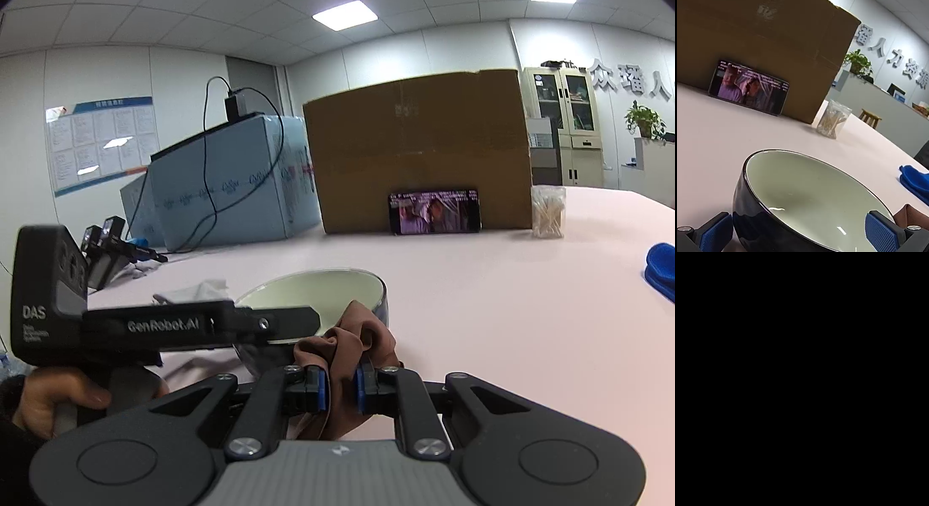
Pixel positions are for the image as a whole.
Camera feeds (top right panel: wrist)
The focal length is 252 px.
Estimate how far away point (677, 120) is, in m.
0.30
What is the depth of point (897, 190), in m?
0.45
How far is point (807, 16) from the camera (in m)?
0.48
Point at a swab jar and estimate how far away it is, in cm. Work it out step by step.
Pixel: (832, 123)
Edges: (822, 114), (843, 125)
Size in the image = sqrt((843 - 822)^2 + (125 - 114)^2) = 24 px
Real size: about 5.5 cm
Depth = focal length * real size / size in the image = 252 * 5.5 / 24 = 57.8 cm
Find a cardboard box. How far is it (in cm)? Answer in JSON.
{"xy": [746, 34], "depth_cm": 45.7}
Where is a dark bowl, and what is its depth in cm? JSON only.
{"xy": [810, 202], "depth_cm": 20.0}
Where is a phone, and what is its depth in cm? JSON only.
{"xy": [749, 88], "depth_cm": 49.5}
